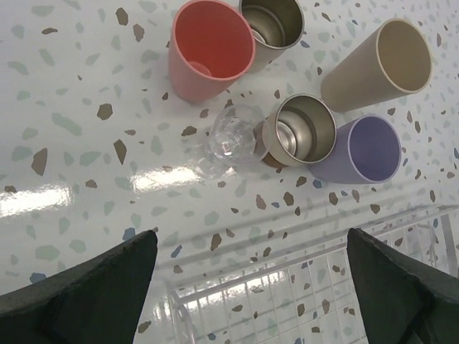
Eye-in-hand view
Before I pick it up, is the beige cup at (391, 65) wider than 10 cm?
no
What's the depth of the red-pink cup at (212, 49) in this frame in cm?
35.8 cm
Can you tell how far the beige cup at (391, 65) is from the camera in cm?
41.6 cm
